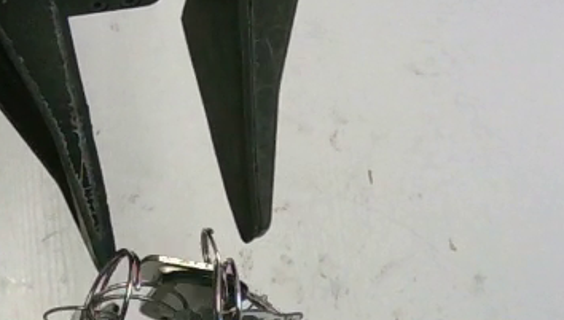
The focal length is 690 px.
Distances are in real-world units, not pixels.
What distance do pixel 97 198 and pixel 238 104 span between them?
0.041m

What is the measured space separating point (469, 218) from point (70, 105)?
507 mm

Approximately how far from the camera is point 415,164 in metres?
0.603

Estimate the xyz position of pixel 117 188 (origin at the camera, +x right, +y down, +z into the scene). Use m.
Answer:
(-0.113, 0.020, 0.466)

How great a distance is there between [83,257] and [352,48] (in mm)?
305

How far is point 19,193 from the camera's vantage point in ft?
1.418

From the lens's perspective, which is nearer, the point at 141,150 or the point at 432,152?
the point at 141,150

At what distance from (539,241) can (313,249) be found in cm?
24.1

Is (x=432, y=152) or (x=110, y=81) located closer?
(x=110, y=81)

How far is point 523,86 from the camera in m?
0.708

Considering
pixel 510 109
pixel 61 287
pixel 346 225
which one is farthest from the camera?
pixel 510 109

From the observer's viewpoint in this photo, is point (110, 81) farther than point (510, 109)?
No

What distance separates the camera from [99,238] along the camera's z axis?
166 mm

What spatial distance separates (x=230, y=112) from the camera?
0.178m

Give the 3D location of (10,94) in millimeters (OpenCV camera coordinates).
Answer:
(-63, -15, 159)

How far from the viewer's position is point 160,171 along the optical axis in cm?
48.6

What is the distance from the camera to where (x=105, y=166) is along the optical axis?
0.468 m

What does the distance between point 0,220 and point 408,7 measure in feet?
1.389

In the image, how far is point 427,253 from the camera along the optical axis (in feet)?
1.882

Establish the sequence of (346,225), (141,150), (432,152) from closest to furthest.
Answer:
(141,150), (346,225), (432,152)

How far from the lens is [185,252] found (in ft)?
1.551

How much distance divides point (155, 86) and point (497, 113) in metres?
0.338

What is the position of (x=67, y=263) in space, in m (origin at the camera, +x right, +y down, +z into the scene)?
(-0.137, 0.066, 0.429)
